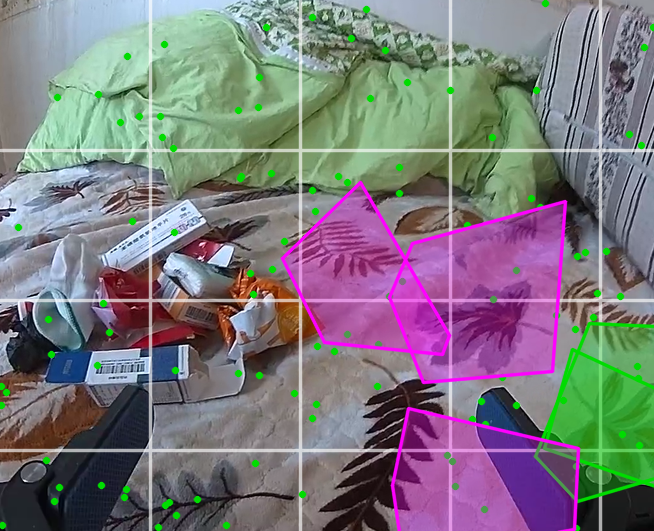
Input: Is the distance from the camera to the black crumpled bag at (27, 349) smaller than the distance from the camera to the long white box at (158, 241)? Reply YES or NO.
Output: YES
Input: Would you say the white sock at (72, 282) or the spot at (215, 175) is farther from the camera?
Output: the spot at (215, 175)
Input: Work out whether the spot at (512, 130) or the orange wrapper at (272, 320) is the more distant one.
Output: the spot at (512, 130)
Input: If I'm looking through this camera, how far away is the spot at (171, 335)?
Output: around 0.29 metres
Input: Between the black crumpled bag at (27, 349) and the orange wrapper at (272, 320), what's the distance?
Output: around 0.21 metres
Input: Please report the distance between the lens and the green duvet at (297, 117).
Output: around 0.63 metres
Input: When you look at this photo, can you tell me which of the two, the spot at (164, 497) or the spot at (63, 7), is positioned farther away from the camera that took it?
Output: the spot at (63, 7)
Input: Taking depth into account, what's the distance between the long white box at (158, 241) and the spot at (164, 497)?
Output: around 0.24 metres
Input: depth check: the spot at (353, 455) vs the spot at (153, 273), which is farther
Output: the spot at (153, 273)
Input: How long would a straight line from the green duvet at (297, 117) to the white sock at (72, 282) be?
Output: around 0.47 metres
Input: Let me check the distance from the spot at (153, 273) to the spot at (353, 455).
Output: around 0.24 metres
